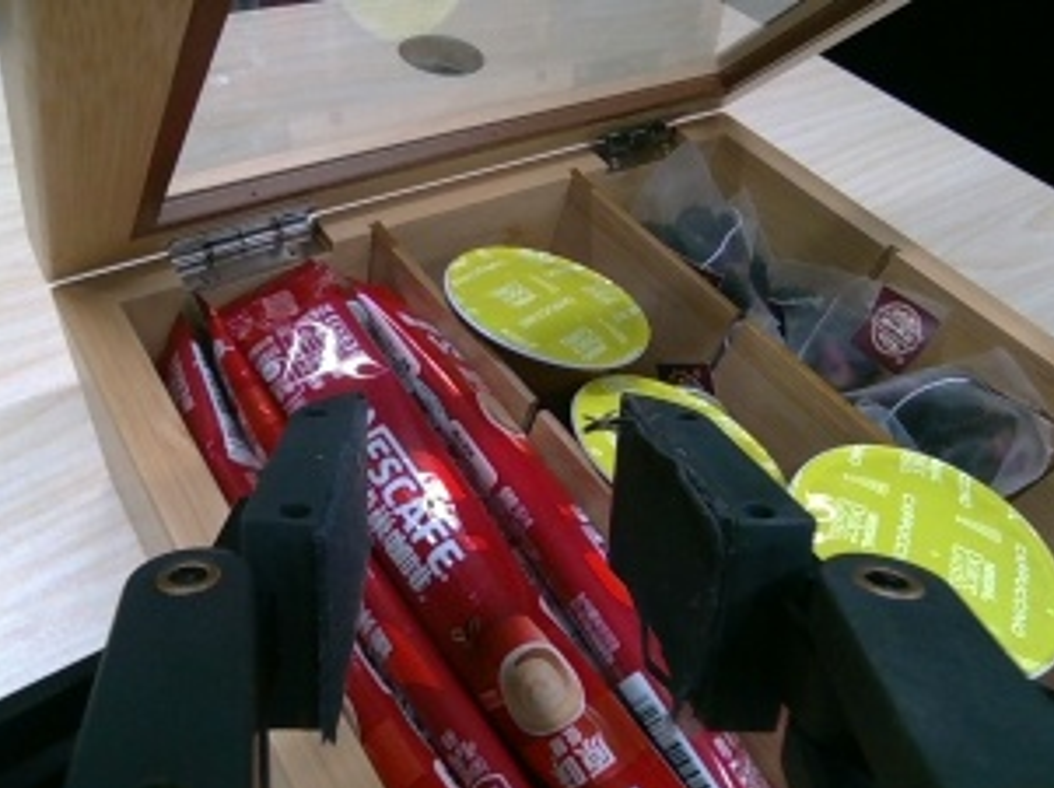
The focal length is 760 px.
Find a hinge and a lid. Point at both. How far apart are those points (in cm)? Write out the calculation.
Hinge: pixel (243, 250), depth ≈ 18.3 cm
Lid: pixel (484, 89), depth ≈ 18.9 cm
Offset across the image ≈ 7.2 cm
Depth offset = 18.9 - 18.3 = 0.6 cm
Distance = sqrt(offset across the image^2 + depth offset^2) = sqrt(7.2^2 + 0.6^2) = 7.2 cm
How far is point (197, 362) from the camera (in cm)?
17.2
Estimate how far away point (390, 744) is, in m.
0.12
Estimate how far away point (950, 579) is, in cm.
14.2
